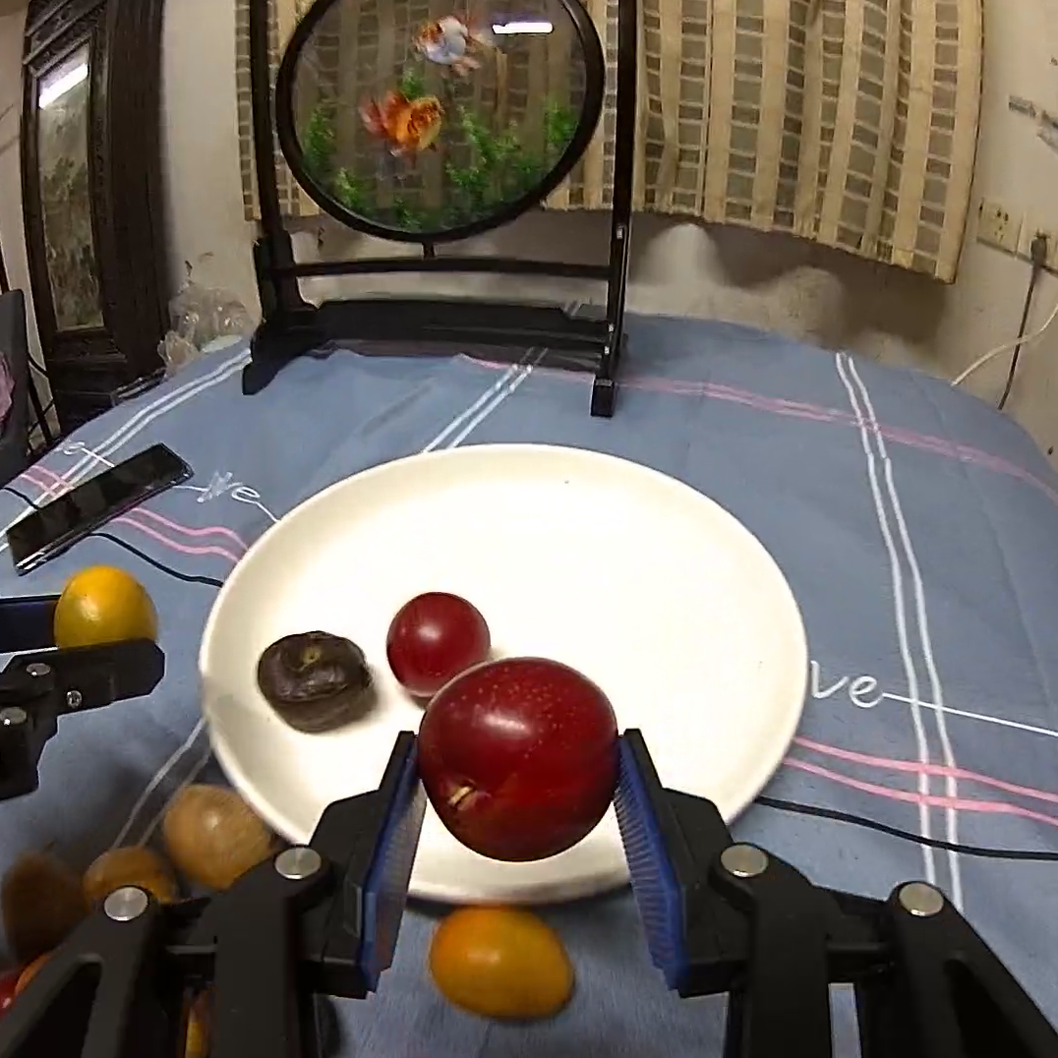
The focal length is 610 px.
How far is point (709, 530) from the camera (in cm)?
29.3
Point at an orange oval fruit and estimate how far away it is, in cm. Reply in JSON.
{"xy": [499, 959], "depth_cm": 14.5}
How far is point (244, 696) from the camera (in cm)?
22.7
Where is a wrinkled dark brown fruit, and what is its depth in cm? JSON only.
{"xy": [317, 679], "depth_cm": 22.3}
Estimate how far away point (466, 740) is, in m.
0.108
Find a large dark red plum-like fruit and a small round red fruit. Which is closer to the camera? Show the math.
Large dark red plum-like fruit: at (518, 752), depth: about 10.6 cm
Small round red fruit: at (436, 638), depth: about 22.4 cm
Compare the depths: 10.6 < 22.4
Closer: large dark red plum-like fruit
